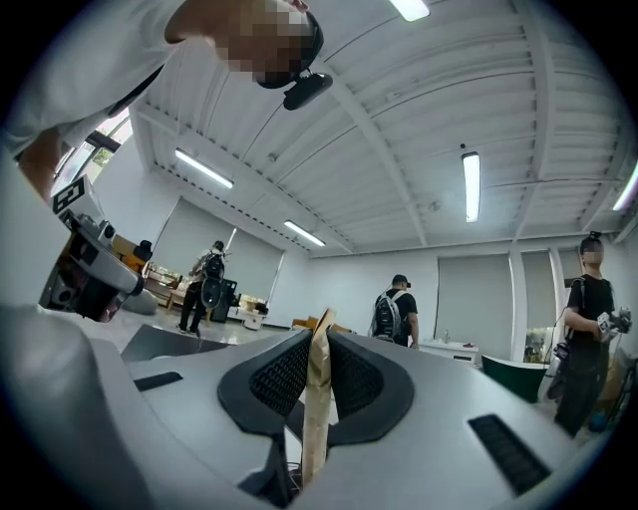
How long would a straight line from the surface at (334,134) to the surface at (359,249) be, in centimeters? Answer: I'd say 296.9 cm.
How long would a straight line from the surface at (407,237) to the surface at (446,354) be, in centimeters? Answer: I'd say 240.5 cm.
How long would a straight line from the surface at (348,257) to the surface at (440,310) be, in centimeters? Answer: I'd say 267.0 cm.
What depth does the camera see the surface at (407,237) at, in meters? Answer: About 3.110 m.
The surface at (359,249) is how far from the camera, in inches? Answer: It's roughly 158.7 in from the lens.
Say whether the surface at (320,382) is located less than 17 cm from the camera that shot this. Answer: yep
